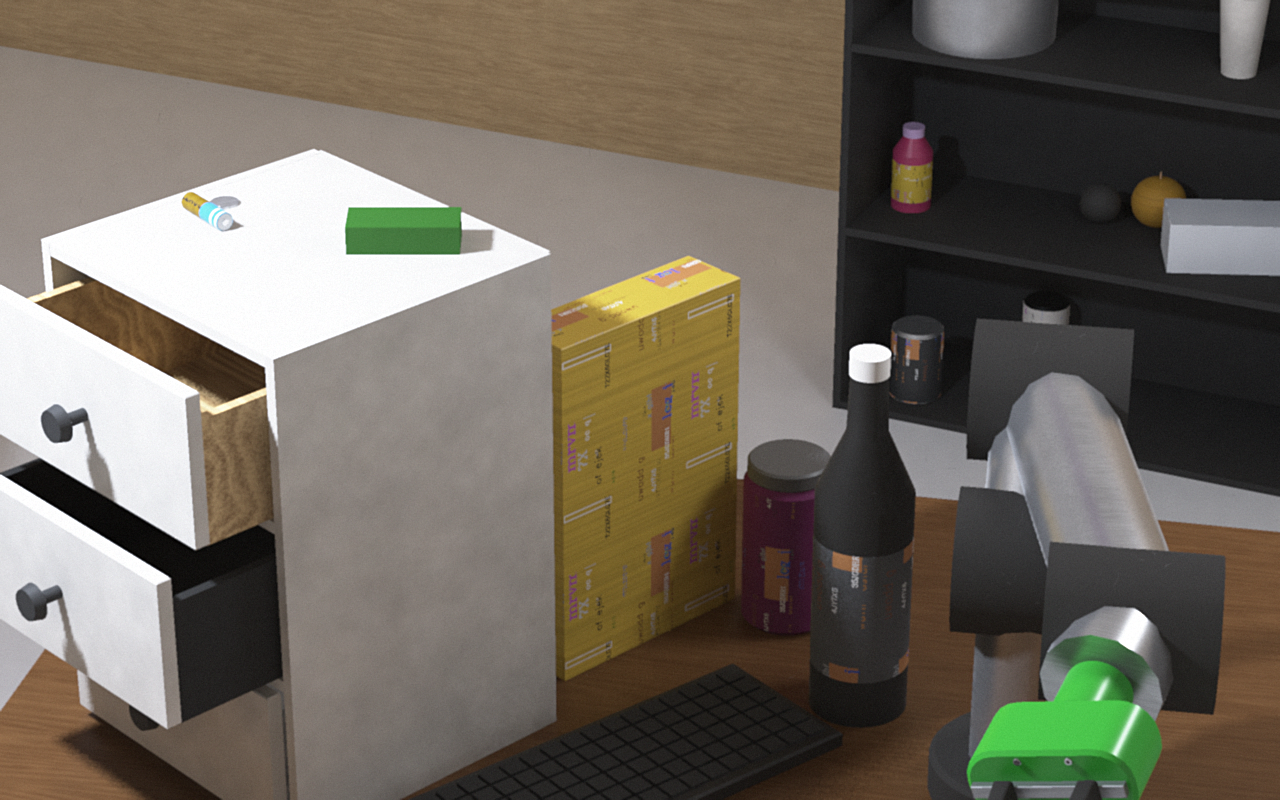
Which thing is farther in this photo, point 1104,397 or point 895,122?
point 895,122

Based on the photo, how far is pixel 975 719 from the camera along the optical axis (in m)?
2.326

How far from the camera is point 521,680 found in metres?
2.410

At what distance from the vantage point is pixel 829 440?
4467 millimetres

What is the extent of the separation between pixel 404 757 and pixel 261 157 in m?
3.153

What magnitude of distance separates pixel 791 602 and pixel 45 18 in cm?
357.0

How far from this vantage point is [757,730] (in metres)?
2.411

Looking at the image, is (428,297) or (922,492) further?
(922,492)

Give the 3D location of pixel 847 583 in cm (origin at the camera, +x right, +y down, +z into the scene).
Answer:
(15.6, 13.8, 239.2)

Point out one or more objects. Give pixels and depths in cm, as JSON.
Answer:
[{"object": "coin", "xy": [226, 201], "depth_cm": 235.7}, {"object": "jar", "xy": [779, 534], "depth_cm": 252.1}]

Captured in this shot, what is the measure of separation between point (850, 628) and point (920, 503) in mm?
378

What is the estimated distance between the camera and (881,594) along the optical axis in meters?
2.395

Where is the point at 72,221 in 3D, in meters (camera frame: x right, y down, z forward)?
(-0.916, -0.288, 5.148)

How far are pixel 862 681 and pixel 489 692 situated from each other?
285mm

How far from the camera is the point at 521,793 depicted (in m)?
2.335

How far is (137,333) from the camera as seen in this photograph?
2.359 m

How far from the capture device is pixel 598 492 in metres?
2.458

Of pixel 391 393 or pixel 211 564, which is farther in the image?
pixel 211 564
